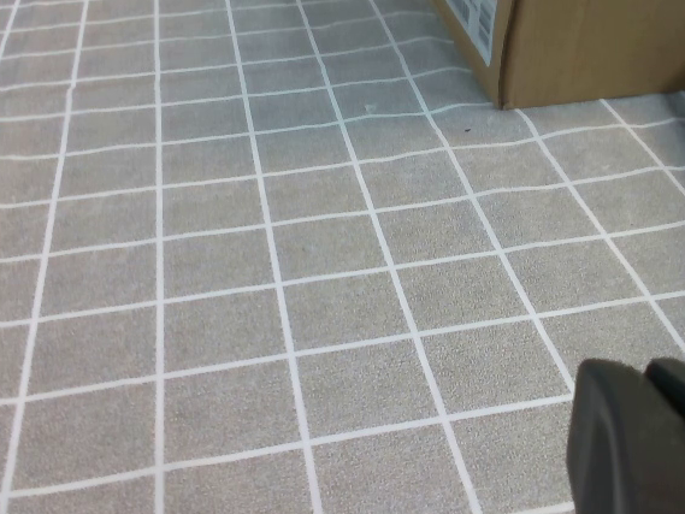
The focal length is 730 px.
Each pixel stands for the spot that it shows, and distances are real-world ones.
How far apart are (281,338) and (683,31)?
27.0 cm

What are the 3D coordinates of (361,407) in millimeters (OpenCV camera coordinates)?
(7, 55, 265)

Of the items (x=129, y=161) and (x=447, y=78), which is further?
(x=447, y=78)

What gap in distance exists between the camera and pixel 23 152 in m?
0.398

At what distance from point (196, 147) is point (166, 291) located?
4.38 inches

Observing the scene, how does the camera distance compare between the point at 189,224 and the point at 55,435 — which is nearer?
the point at 55,435

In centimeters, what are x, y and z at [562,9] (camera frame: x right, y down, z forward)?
(10.9, -12.3, 36.3)

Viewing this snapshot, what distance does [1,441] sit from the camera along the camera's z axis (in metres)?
0.261

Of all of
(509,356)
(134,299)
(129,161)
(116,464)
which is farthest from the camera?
(129,161)

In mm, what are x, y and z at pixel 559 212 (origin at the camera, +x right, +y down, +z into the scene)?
(102, -21, 343)

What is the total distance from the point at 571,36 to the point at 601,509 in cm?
34.7

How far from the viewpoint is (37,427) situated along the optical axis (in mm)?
264

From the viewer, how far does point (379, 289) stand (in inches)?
12.21

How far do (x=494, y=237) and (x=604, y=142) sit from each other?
0.327ft

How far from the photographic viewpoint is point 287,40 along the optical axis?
1.601 feet

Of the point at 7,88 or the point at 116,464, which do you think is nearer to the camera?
the point at 116,464

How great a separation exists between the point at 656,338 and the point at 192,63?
325 millimetres

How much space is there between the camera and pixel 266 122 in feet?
1.358

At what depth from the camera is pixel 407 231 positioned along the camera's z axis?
337mm

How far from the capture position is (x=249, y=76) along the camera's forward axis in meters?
0.454

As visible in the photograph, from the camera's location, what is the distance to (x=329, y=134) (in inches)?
15.81

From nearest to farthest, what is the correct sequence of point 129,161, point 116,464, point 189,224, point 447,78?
point 116,464 → point 189,224 → point 129,161 → point 447,78
